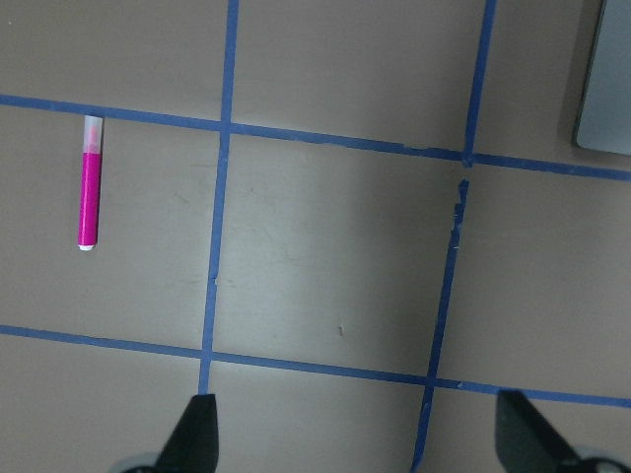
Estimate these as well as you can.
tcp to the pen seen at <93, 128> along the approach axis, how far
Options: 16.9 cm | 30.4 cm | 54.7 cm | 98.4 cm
30.4 cm
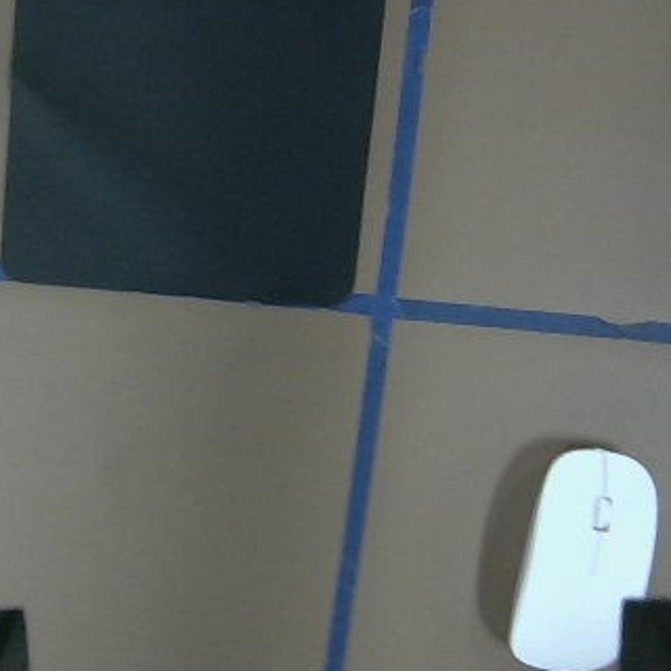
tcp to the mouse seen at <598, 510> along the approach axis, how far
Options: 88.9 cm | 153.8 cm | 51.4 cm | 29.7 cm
29.7 cm
